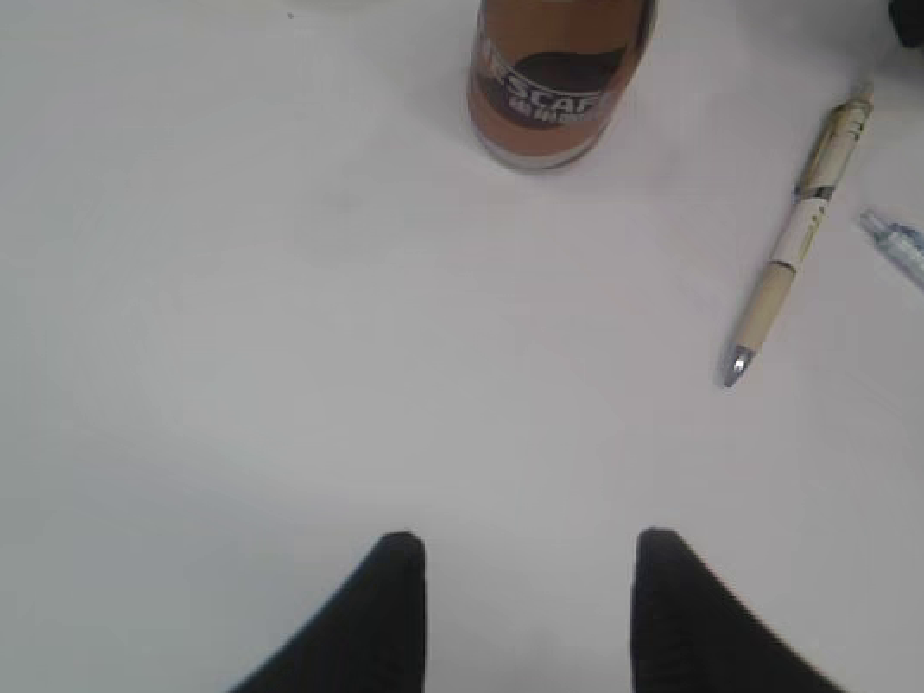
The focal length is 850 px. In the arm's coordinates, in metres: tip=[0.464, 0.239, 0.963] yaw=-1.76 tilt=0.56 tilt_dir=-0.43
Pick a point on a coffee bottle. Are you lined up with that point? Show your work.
Coffee bottle: at (558, 50)
Where the gripper would land: (443, 544)
Offset right in the image: about 0.026 m
Offset up in the image: about 0.151 m
Image right, in the arm's axes = (cos(yaw), sin(yaw)) = (cos(-1.76), sin(-1.76)) = (-0.188, -0.982)
Image up, in the arm's axes = (-sin(yaw), cos(yaw)) = (0.982, -0.188)
Move = offset right * image right + offset up * image up = 0.026 * (-0.188, -0.982) + 0.151 * (0.982, -0.188) = (0.143, -0.054) m
Target = tip + move = (0.464, 0.239) + (0.143, -0.054) = (0.607, 0.185) m
Distance to move = sqrt(0.143^2 + (-0.054)^2) = 0.153 m
Lined up (within 0.02 m)? 0.153 >= 0.02, so no
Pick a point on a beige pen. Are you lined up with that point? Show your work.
Beige pen: at (847, 121)
Where the gripper would land: (443, 544)
Offset right in the image: about 0.163 m
Offset up in the image: about 0.175 m
Image right, in the arm's axes = (cos(yaw), sin(yaw)) = (cos(-1.76), sin(-1.76)) = (-0.188, -0.982)
Image up, in the arm's axes = (-sin(yaw), cos(yaw)) = (0.982, -0.188)
Move = offset right * image right + offset up * image up = 0.163 * (-0.188, -0.982) + 0.175 * (0.982, -0.188) = (0.141, -0.193) m
Target = tip + move = (0.464, 0.239) + (0.141, -0.193) = (0.605, 0.046) m
Distance to move = sqrt(0.141^2 + (-0.193)^2) = 0.239 m
Lined up (within 0.02 m)? 0.239 >= 0.02, so no
